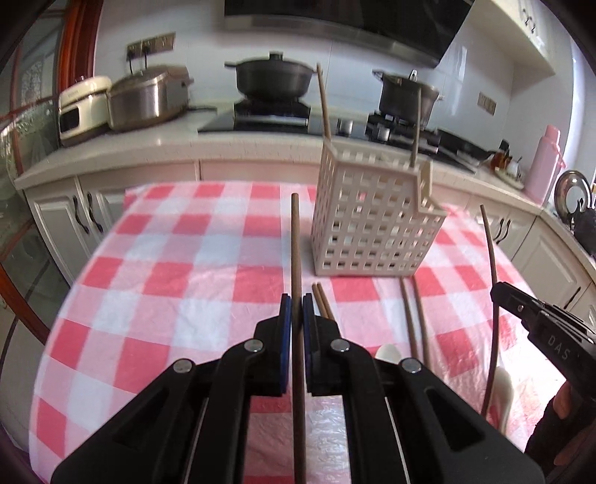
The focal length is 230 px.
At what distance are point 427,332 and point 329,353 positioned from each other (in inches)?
8.12

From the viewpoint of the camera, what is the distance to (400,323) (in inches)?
9.00

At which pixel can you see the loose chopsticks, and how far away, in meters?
(423,323), 0.225 meters

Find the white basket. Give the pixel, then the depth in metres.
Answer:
[373, 223], 0.226 metres

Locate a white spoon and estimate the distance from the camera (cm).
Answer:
(387, 352), 17.5 cm

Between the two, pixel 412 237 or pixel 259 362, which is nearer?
pixel 259 362

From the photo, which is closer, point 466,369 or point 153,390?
point 153,390

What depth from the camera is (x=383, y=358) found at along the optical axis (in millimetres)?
173

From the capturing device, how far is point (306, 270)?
0.921ft

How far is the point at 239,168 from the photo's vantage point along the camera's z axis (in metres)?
0.439

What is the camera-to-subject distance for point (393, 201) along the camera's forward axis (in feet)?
0.691

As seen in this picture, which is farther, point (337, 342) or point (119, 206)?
point (119, 206)

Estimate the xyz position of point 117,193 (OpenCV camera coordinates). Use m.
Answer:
(-0.446, -0.129, 0.434)

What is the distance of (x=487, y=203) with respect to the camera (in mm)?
552

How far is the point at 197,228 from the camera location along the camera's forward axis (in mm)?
324

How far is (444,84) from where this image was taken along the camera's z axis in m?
0.766

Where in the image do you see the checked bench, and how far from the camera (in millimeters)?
(157, 268), 251 millimeters

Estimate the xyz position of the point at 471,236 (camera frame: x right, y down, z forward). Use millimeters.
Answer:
(389, -18, 406)

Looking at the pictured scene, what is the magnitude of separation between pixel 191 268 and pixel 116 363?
0.147 m

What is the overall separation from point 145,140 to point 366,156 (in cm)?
47.4
